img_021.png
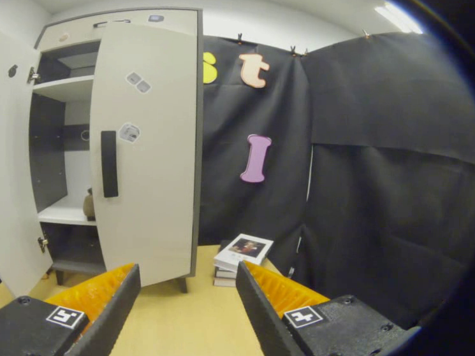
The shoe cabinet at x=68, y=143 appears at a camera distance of 586 millimeters.
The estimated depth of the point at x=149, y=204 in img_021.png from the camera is 448 millimeters.
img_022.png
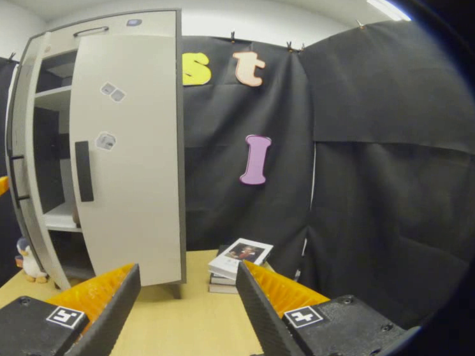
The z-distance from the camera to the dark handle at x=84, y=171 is 339 millimeters.
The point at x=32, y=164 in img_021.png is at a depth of 353 millimeters.
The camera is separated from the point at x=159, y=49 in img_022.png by 399 millimeters.
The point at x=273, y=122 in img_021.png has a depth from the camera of 1185 millimeters.
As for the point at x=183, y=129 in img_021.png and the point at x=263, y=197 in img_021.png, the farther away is the point at x=263, y=197 in img_021.png.
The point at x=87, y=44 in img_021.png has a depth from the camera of 354 millimeters.
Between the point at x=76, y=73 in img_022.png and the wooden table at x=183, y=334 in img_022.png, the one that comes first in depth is the point at x=76, y=73 in img_022.png.
